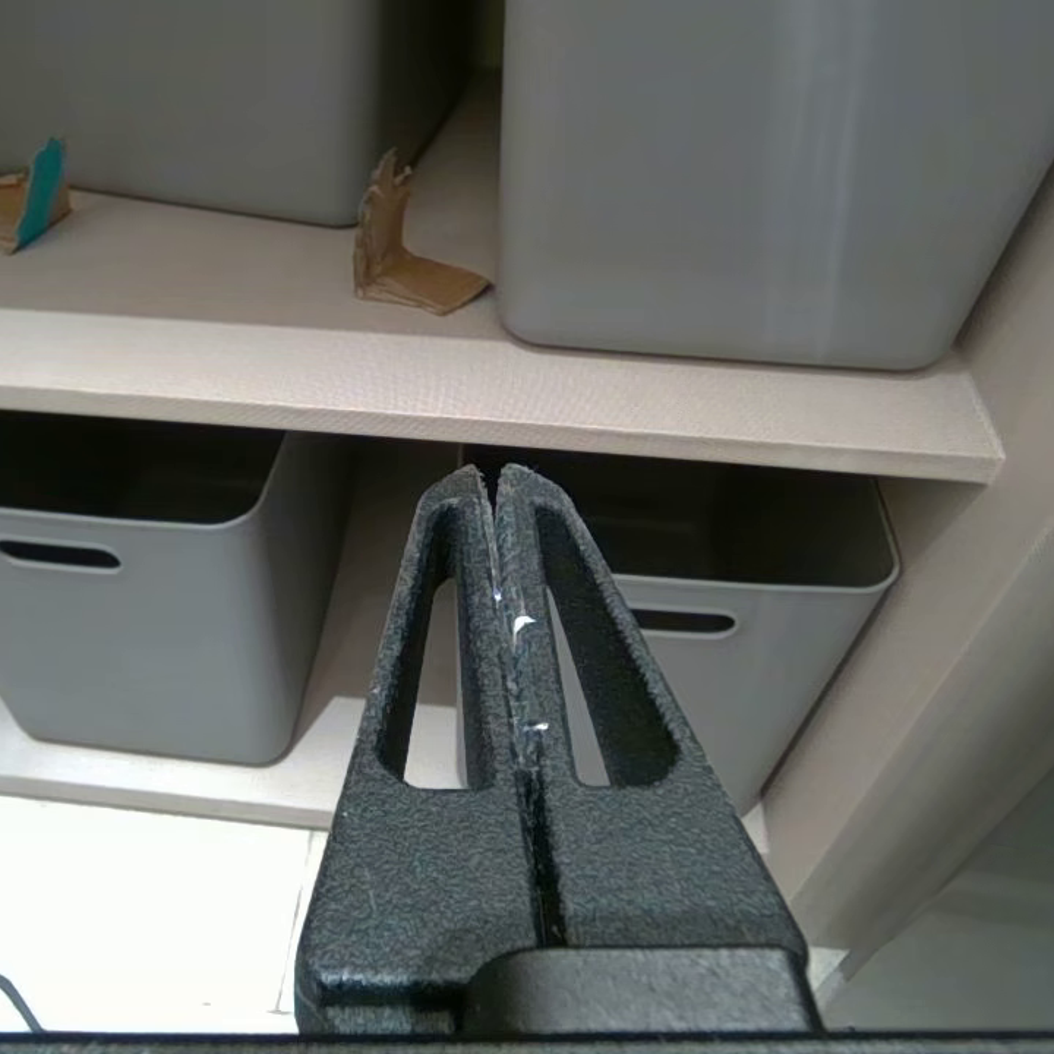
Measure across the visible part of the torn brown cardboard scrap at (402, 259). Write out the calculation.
True span ~ 7.3 cm
Endpoints: (362, 202), (440, 313)
Apparent span = sqrt((440 - 362)**2 + (313 - 202)**2) = 136 px
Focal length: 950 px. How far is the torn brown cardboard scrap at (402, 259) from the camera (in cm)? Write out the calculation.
Depth = focal length * true span / apparent span = 950 * 7.3 / 136 = 51.0 cm
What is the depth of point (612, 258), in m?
0.441
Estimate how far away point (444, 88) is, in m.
0.660
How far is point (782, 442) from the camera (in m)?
0.448
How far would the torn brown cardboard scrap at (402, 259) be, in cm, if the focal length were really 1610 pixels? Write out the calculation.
Depth = focal length * true span / apparent span = 1610 * 7.3 / 136 = 86.4 cm
